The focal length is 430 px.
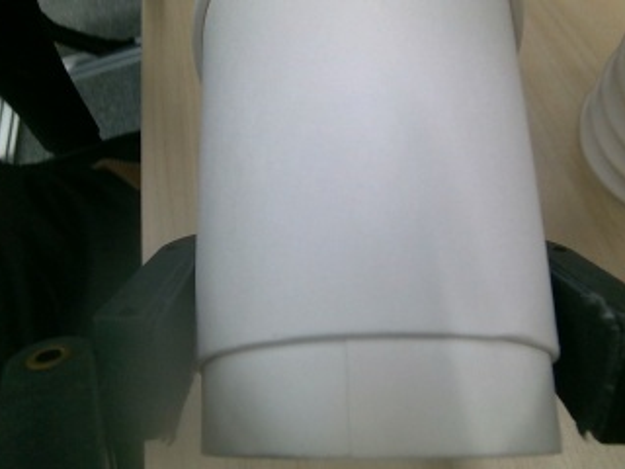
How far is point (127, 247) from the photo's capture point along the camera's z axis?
26.5 cm

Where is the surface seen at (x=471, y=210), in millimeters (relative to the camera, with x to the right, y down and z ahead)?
(23, -4, 61)

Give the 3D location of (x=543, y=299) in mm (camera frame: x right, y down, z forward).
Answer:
(36, 10, 65)

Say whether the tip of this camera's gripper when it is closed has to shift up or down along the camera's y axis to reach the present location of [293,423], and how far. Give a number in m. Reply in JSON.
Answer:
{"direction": "down", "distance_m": 0.018}

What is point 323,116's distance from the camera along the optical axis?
0.061 m

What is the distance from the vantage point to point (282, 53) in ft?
0.215

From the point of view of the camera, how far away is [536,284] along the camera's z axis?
0.065m

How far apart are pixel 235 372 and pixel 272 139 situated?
34 millimetres

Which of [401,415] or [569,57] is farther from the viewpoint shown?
[569,57]

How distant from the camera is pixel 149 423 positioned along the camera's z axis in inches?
2.50

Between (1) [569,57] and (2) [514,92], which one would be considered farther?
(1) [569,57]

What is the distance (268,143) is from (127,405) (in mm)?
43

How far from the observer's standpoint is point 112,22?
1.324 metres

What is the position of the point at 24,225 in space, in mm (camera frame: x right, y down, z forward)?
(-170, -5, 252)

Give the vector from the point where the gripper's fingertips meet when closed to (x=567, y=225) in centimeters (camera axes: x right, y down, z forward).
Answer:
(9.0, -1.0, 5.4)

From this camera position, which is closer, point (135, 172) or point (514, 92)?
point (514, 92)

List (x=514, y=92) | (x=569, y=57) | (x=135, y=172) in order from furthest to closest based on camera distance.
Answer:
(x=135, y=172) > (x=569, y=57) > (x=514, y=92)

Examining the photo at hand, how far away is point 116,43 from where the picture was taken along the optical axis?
45.49 inches

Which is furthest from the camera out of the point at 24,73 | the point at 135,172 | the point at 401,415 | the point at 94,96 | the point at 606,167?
the point at 94,96

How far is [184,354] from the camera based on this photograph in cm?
7.2

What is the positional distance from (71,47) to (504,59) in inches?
51.82

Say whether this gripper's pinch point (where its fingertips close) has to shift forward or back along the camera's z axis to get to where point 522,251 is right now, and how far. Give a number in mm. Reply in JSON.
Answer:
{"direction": "back", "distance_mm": 48}

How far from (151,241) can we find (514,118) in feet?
0.560

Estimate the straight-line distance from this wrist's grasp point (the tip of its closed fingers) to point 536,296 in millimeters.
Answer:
54

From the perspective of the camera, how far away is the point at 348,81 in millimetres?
62
